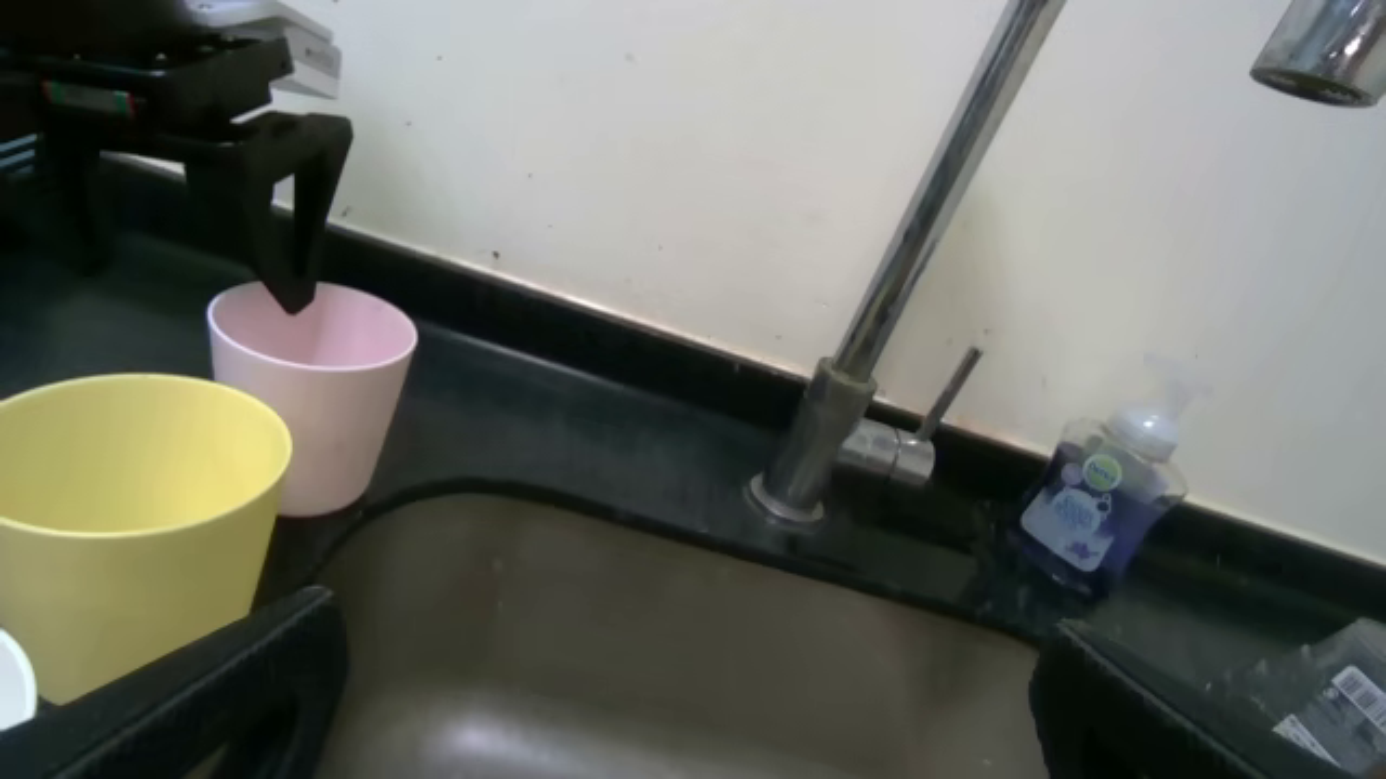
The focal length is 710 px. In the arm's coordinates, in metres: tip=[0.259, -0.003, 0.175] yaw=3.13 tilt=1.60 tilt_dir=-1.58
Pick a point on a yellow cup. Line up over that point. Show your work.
Yellow cup: at (141, 453)
Where the gripper would land: below the picture
Offset right in the picture ≈ -0.168 m
Offset up in the picture ≈ 0.132 m
Picture right, in the arm's axes = (cos(yaw), sin(yaw)) = (cos(3.13), sin(3.13)) = (-1.000, 0.012)
Picture up, in the arm's axes = (-sin(yaw), cos(yaw)) = (-0.012, -1.000)
Move = offset right × picture right + offset up × picture up = -0.168 × (-1.000, 0.012) + 0.132 × (-0.012, -1.000) = (0.166, -0.134) m
Goal = tip + move = (0.259, -0.003) + (0.166, -0.134) = (0.425, -0.137) m
Distance to move = √(0.166² + (-0.134)²) = 0.213 m
Lined up before moving (within 0.02 m)? 0.213 ≥ 0.02, so no
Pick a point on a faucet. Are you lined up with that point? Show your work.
Faucet: at (1326, 55)
Where the gripper would land: below the picture
Offset right in the picture ≈ 0.162 m
Offset up in the picture ≈ 0.170 m
Picture right, in the arm's axes = (cos(yaw), sin(yaw)) = (cos(3.13), sin(3.13)) = (-1.000, 0.012)
Picture up, in the arm's axes = (-sin(yaw), cos(yaw)) = (-0.012, -1.000)
Move = offset right × picture right + offset up × picture up = 0.162 × (-1.000, 0.012) + 0.170 × (-0.012, -1.000) = (-0.164, -0.168) m
Goal = tip + move = (0.259, -0.003) + (-0.164, -0.168) = (0.095, -0.171) m
Distance to move = √((-0.164)² + (-0.168)²) = 0.235 m
Lined up (within 0.02 m)? 0.235 ≥ 0.02, so no
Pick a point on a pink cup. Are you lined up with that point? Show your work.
Pink cup: at (354, 347)
Where the gripper would land: below the picture
Offset right in the picture ≈ -0.139 m
Offset up in the picture ≈ 0.233 m
Picture right, in the arm's axes = (cos(yaw), sin(yaw)) = (cos(3.13), sin(3.13)) = (-1.000, 0.012)
Picture up, in the arm's axes = (-sin(yaw), cos(yaw)) = (-0.012, -1.000)
Move = offset right × picture right + offset up × picture up = -0.139 × (-1.000, 0.012) + 0.233 × (-0.012, -1.000) = (0.136, -0.235) m
Goal = tip + move = (0.259, -0.003) + (0.136, -0.235) = (0.395, -0.238) m
Distance to move = √(0.136² + (-0.235)²) = 0.272 m
Lined up (within 0.02 m)? 0.272 ≥ 0.02, so no
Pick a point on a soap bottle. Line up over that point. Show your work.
Soap bottle: at (1109, 487)
Where the gripper would land: below the picture
Offset right in the picture ≈ 0.294 m
Offset up in the picture ≈ 0.297 m
Picture right, in the arm's axes = (cos(yaw), sin(yaw)) = (cos(3.13), sin(3.13)) = (-1.000, 0.012)
Picture up, in the arm's axes = (-sin(yaw), cos(yaw)) = (-0.012, -1.000)
Move = offset right × picture right + offset up × picture up = 0.294 × (-1.000, 0.012) + 0.297 × (-0.012, -1.000) = (-0.298, -0.293) m
Goal = tip + move = (0.259, -0.003) + (-0.298, -0.293) = (-0.039, -0.296) m
Distance to move = √((-0.298)² + (-0.293)²) = 0.418 m
Lined up before moving (within 0.02 m)? 0.418 ≥ 0.02, so no
